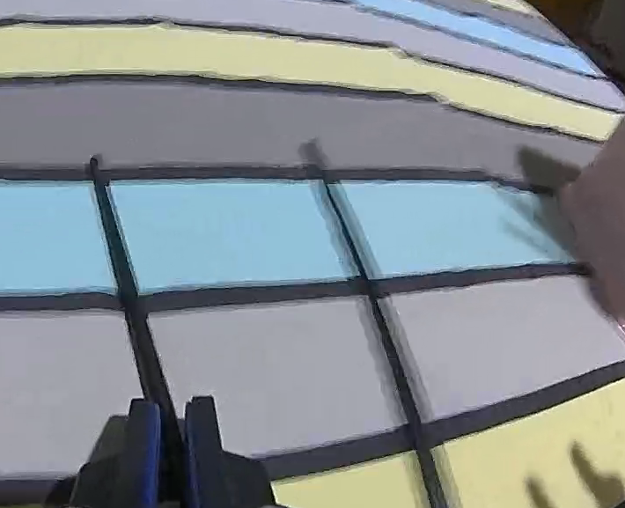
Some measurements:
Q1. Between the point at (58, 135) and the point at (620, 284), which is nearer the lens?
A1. The point at (58, 135)

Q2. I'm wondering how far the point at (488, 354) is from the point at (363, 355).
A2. 5.2 centimetres

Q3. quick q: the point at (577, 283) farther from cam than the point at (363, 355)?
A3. Yes

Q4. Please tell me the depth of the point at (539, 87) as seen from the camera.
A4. 37.3 centimetres

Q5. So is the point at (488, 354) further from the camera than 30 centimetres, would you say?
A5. No

